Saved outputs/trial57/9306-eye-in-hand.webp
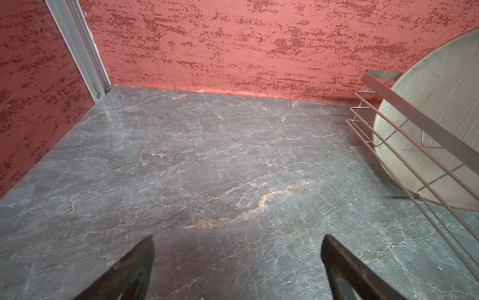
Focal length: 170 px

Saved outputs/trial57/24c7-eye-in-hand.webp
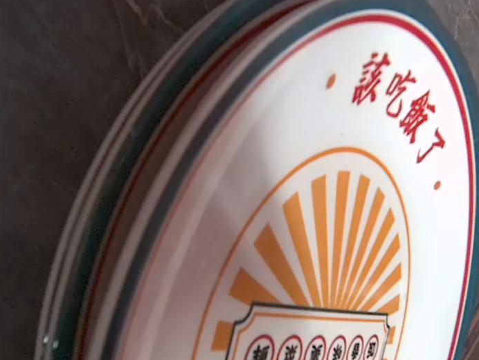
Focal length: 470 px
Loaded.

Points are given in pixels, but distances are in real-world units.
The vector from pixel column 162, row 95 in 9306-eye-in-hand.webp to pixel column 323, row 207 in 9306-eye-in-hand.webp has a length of 37.4 centimetres.
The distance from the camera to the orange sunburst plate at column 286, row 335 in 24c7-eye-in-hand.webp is 12.9 centimetres.
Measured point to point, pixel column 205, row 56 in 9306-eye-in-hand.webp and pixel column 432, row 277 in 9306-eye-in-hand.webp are 47.8 centimetres apart.
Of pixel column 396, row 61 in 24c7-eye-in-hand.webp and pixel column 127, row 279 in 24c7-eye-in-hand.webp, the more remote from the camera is pixel column 396, row 61 in 24c7-eye-in-hand.webp.
